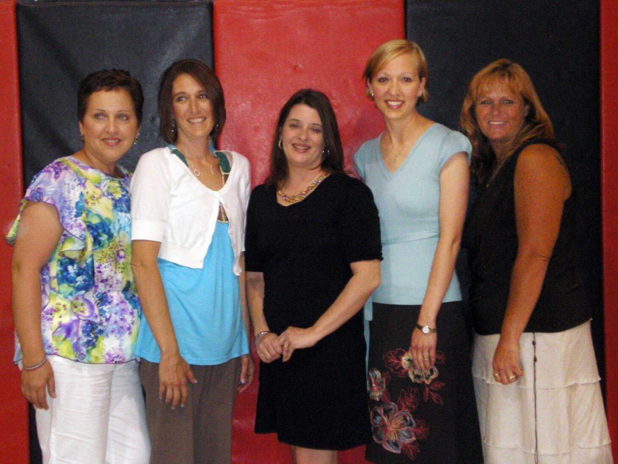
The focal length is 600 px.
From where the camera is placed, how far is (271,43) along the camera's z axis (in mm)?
2613

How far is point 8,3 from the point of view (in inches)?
98.4

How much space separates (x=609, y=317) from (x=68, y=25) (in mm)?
2655

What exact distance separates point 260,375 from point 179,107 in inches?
37.2

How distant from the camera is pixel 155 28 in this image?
8.49 feet

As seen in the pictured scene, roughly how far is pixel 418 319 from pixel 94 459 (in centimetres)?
109

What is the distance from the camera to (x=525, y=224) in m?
1.91

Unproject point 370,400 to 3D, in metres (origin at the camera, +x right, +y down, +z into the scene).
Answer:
(0.20, 0.55, 1.98)

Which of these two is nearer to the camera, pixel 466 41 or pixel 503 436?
pixel 503 436

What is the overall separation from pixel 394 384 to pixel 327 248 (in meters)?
0.48

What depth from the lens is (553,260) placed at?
6.51 feet

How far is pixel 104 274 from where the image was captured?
189 centimetres

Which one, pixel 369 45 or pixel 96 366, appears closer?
pixel 96 366

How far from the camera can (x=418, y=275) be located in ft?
6.37

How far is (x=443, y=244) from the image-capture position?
6.22ft

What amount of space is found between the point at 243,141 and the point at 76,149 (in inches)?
28.5

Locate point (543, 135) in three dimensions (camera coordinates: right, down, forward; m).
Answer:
(0.80, -0.33, 2.06)

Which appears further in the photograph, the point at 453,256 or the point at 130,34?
the point at 130,34

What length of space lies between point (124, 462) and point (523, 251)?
1.48 metres

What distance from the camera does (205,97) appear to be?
2020mm

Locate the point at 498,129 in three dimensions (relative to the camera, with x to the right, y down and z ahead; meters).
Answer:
(0.67, -0.36, 2.15)
